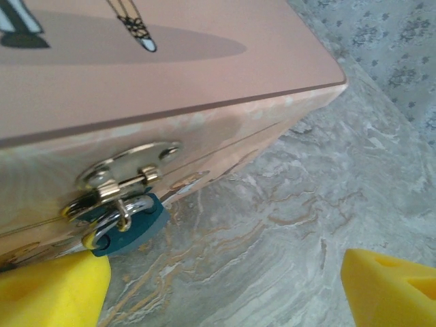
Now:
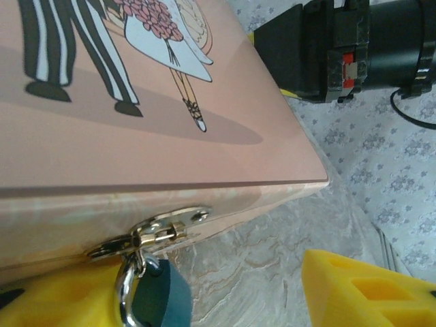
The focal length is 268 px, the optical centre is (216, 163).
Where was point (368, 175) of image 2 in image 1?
out of view
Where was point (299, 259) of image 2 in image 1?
[345, 216]
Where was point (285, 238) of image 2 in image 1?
[325, 192]
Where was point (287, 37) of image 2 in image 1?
out of view
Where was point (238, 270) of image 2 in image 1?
[258, 227]
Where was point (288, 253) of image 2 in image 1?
[329, 210]
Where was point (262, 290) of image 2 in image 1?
[291, 249]
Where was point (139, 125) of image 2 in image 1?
moved
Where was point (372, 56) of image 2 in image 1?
out of view
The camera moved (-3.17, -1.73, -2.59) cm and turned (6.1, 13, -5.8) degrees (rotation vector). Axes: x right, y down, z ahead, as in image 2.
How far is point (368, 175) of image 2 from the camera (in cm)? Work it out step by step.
Same point in image 1: out of view, so can't triangulate
Depth ≈ 61.9 cm
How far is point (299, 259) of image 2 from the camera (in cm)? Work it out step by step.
Same point in image 1: (345, 216)
Lens distortion: small
With the camera's turn undone = (345, 216) rotated by (-6.1, -13, 5.8) degrees = (272, 251)
Shift in x = 272 - 299 = -27 px
Pixels from centre = 272 - 216 = 56 px
Depth = (focal length · move right - pixels from centre · move ahead) / shift = (268 · (-3.17) - 56 · (-2.59)) / (-27) = (-849.56 - (-145.04)) / (-27) = -704.52 / (-27) = 26.1 cm
